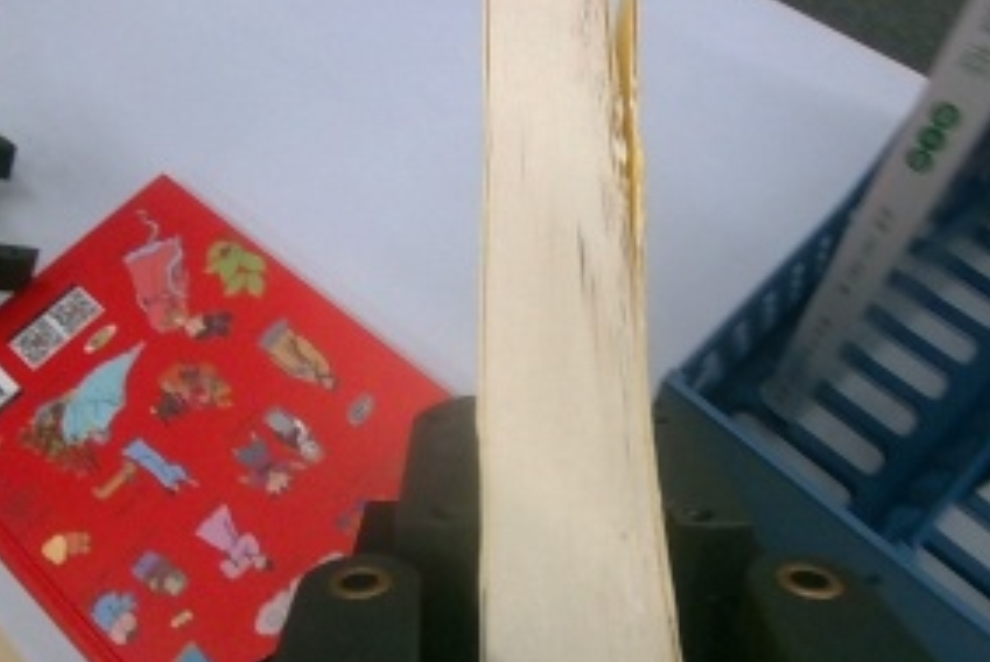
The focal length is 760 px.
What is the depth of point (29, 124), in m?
0.426
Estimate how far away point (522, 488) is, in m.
0.080
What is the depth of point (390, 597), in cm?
7.0
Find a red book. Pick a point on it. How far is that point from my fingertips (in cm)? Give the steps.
Where the fingertips would meet: pixel (528, 451), depth ~ 11.2 cm
Red book: pixel (155, 425), depth ~ 33.2 cm
Ahead = object depth - fingertip depth = 33.2 - 11.2 = 22.0 cm
Right of the fingertips ~ -14.5 cm
Down from the fingertips ~ 0.2 cm
Straight-line distance = sqrt(ahead**2 + right**2 + down**2) = sqrt(22.0**2 + (-14.5)**2 + 0.2**2) = 26.3 cm
